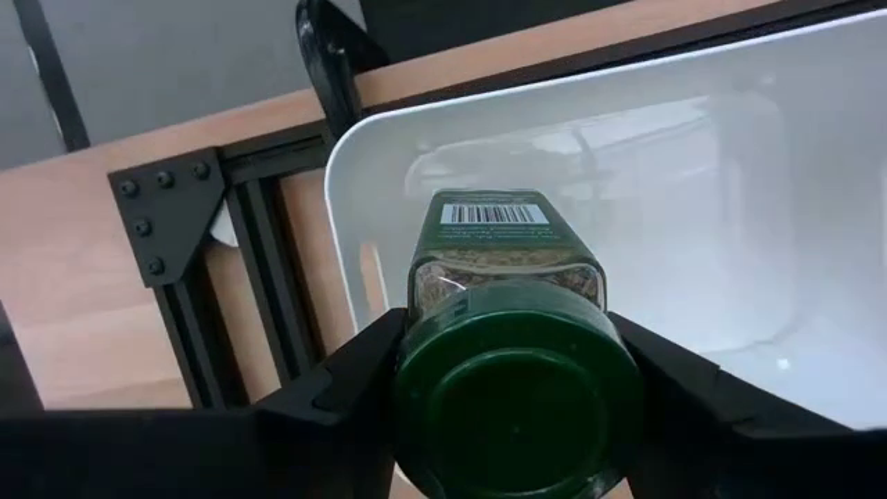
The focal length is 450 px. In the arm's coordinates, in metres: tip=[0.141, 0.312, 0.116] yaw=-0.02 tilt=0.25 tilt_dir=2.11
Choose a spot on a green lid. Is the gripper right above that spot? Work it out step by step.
Green lid: pixel (512, 363)
Spot straight below the gripper: (489, 332)
Offset right in the picture ~ 0.006 m
Offset up in the picture ~ 0.006 m, ignoring height (the point only appears below the landing spot because of the viewpoint)
Picture right, in the arm's axes = (cos(yaw), sin(yaw)) = (cos(-0.02), sin(-0.02)) = (1.000, -0.020)
Picture up, in the arm's axes = (-sin(yaw), cos(yaw)) = (0.020, 1.000)
Move = offset right * picture right + offset up * picture up = 0.006 * (1.000, -0.020) + 0.006 * (0.020, 1.000) = (0.006, 0.006) m
Target = tip + move = (0.141, 0.312) + (0.006, 0.006) = (0.147, 0.318) m
Distance to move = sqrt(0.006**2 + 0.006**2) = 0.008 m
Lined up (within 0.02 m)? 0.008 < 0.02, so yes
